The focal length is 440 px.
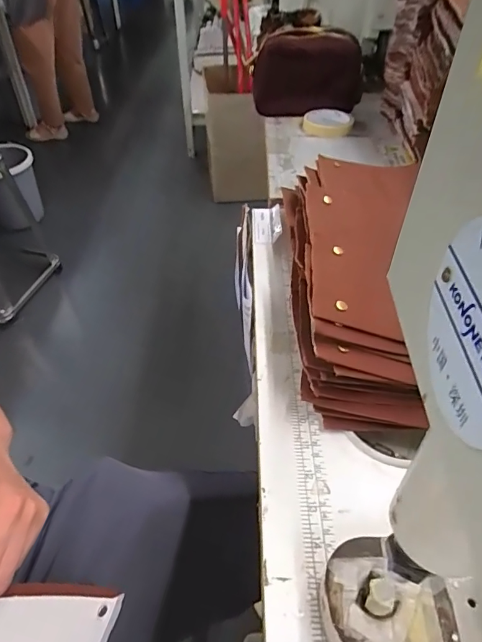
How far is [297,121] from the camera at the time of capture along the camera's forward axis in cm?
80.1

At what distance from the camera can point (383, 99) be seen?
31.30 inches

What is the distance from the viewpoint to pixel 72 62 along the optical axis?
200.3cm

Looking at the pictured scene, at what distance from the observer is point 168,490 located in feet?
1.607

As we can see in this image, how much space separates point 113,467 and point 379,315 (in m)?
0.343

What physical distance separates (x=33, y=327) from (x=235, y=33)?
1.333 meters

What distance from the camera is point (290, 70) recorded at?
2.462ft

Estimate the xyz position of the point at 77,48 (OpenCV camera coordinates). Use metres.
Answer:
(-0.723, -1.211, 1.942)

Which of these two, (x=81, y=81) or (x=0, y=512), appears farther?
(x=81, y=81)

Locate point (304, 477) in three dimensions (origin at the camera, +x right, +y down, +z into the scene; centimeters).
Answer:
(5.1, 12.5, 35.0)

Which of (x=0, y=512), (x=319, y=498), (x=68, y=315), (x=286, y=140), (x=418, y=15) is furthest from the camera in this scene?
(x=68, y=315)

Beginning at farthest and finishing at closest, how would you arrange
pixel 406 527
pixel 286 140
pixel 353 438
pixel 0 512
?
pixel 286 140
pixel 353 438
pixel 0 512
pixel 406 527

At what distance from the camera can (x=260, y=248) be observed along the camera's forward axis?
0.567m

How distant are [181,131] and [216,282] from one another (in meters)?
0.741

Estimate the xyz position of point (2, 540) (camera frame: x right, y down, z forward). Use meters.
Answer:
(-0.153, 0.141, 0.281)

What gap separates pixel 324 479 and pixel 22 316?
145.3 cm

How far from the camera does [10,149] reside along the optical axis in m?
1.567

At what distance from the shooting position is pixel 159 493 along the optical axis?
0.487 metres

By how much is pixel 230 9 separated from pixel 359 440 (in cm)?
170.2

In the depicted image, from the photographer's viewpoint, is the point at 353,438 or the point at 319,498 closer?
the point at 319,498

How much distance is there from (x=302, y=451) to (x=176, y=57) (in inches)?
85.34

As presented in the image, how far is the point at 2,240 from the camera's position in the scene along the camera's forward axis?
5.014 ft

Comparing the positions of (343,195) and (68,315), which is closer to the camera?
(343,195)
